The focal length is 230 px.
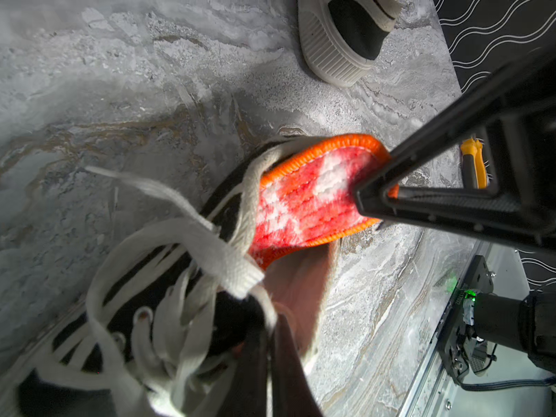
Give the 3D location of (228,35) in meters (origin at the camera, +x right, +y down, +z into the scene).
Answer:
(-0.041, -0.133, 0.184)

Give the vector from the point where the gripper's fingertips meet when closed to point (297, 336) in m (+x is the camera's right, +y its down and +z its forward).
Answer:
(0.012, 0.014, 0.022)

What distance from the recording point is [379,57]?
30.5 centimetres

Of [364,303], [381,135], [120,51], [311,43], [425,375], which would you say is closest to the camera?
[120,51]

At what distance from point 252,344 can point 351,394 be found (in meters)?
0.224

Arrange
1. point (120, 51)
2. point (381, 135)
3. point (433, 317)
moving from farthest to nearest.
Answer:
point (433, 317)
point (381, 135)
point (120, 51)

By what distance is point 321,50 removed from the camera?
8.06 inches

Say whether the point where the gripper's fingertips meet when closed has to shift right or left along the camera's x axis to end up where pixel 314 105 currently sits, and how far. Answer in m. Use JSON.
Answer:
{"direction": "right", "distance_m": 0.039}

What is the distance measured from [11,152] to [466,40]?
0.657 meters

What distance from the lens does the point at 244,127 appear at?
0.615 ft

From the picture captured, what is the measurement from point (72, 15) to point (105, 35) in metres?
0.017

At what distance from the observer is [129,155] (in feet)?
0.467

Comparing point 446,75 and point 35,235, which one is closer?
point 35,235

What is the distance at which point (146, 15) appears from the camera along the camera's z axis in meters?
0.151

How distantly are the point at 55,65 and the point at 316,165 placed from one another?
156 mm

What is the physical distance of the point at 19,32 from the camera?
117mm

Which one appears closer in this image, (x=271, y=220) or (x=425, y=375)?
(x=271, y=220)

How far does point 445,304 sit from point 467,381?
113mm

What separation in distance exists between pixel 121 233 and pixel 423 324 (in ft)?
1.196

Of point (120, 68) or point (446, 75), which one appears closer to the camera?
point (120, 68)

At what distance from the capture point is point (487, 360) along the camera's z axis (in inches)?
15.16

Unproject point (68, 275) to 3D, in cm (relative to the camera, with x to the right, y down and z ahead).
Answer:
(-11.5, 3.4, 12.5)

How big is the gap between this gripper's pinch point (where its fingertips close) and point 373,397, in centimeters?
23.7

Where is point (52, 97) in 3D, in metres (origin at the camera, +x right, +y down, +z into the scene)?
(-0.126, -0.058, 0.123)

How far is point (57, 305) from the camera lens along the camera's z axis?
0.402ft

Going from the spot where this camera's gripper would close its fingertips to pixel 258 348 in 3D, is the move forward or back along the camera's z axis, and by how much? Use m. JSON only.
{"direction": "back", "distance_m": 0.022}

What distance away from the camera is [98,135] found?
134 millimetres
